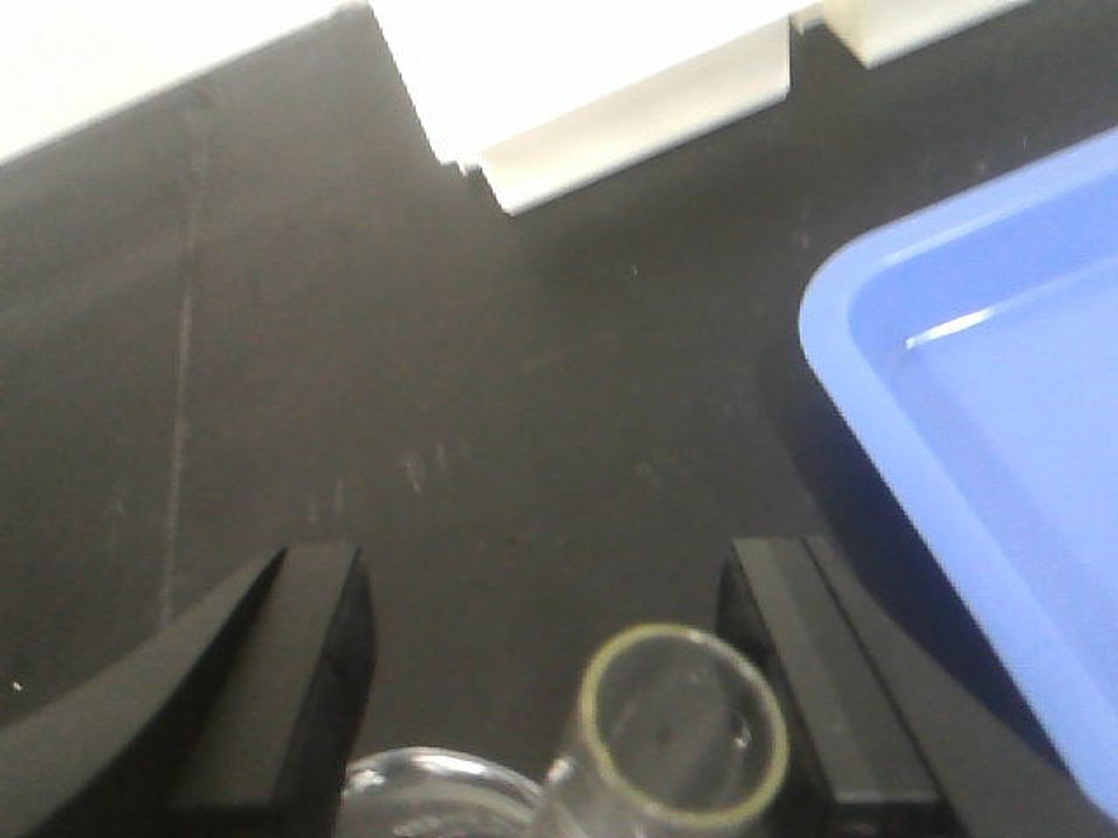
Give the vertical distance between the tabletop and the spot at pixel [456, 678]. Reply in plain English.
Its height is 0.0 centimeters.

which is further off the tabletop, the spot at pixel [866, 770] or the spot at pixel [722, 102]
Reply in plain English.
It's the spot at pixel [866, 770].

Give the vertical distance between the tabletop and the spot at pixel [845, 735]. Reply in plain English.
Its height is 14.8 centimeters.

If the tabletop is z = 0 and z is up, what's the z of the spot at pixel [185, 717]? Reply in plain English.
Its height is 16.7 centimeters.

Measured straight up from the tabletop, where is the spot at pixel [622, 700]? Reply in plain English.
Its height is 15.4 centimeters.

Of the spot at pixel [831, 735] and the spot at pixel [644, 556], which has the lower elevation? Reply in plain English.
The spot at pixel [644, 556] is lower.

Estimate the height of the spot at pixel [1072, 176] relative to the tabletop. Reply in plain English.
It's 3.0 centimeters up.

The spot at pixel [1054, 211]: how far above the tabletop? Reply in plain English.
It's 2.5 centimeters up.

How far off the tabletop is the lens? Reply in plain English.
The camera is at 23.3 centimeters.

